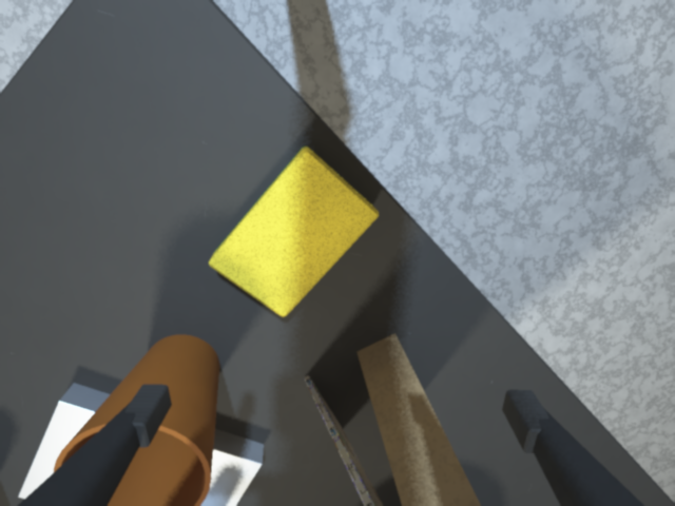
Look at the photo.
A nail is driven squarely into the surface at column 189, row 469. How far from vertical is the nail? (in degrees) 83 deg.
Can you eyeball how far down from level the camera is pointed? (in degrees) 69 deg.
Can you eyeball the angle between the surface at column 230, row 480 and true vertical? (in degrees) 90 deg.
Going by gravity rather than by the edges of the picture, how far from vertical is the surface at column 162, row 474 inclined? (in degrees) 7 deg.
